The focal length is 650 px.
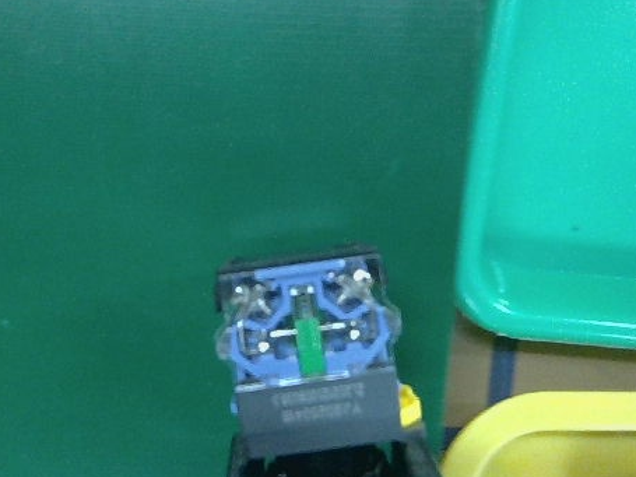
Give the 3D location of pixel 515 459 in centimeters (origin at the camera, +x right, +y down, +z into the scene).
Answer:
(7.9, 8.8, 26.3)

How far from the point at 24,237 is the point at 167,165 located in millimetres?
42

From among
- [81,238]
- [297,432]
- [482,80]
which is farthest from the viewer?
[482,80]

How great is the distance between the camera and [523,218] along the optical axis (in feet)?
0.819

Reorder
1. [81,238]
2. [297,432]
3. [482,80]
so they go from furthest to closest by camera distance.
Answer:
[482,80] → [81,238] → [297,432]

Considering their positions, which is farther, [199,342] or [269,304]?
[199,342]

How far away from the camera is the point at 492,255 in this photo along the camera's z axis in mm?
249

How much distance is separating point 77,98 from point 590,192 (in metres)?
0.188

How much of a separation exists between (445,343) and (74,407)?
10.5cm

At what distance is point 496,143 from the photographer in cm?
24.0

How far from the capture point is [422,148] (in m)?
0.176

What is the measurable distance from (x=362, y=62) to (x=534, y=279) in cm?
12.1

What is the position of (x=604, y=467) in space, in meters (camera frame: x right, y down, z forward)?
(0.116, 0.093, 0.268)

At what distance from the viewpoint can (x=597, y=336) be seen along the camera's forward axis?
0.236 meters

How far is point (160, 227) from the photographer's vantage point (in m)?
0.171

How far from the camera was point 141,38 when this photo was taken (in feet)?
0.537

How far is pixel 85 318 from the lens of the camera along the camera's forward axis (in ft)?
0.565

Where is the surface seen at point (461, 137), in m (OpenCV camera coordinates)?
(0.039, -0.027, 0.178)

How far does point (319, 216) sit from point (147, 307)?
0.053 m

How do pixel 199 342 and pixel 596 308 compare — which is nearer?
pixel 199 342

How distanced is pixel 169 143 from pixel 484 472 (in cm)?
18.4

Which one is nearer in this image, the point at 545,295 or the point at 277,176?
the point at 277,176

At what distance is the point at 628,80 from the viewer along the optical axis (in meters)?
0.246
